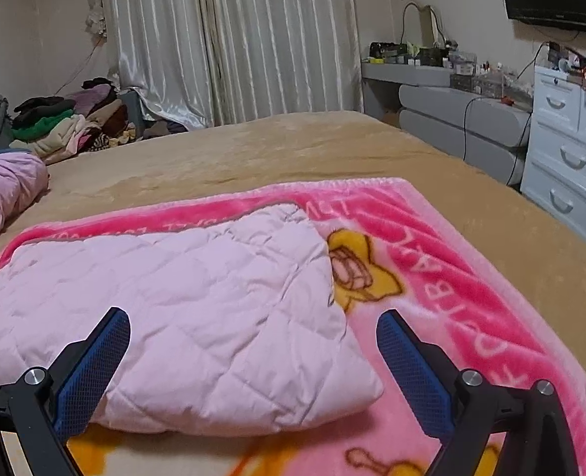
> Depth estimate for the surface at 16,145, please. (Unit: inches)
Close to 49.8 inches.
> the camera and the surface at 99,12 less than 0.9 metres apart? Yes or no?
No
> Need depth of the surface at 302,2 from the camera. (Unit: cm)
Somewhere near 202.5 centimetres.
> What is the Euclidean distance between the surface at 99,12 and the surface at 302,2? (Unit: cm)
Just about 177.3 centimetres.
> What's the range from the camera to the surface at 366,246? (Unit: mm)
The camera is 450 millimetres from the surface at 366,246.
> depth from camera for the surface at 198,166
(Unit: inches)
Depth: 36.3 inches.
